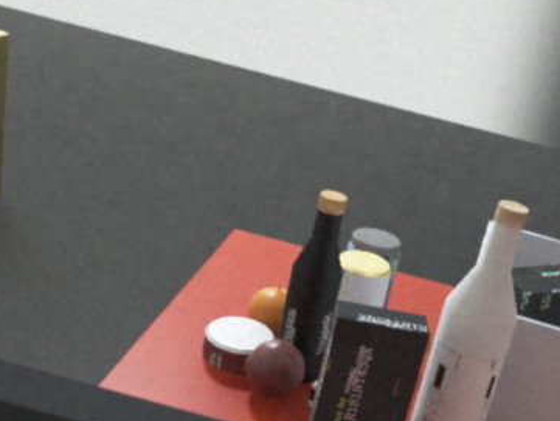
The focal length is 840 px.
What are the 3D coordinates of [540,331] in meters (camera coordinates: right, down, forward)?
(0.279, 0.129, 0.872)

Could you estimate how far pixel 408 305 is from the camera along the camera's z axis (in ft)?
4.116

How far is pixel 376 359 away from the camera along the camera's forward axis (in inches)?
31.22

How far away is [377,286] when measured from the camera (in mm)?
1075

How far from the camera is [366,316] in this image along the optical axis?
31.19 inches

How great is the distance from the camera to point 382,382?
0.802 m

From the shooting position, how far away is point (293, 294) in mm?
967

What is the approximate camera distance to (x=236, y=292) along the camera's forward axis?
1194 millimetres

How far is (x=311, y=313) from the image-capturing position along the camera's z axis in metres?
0.963
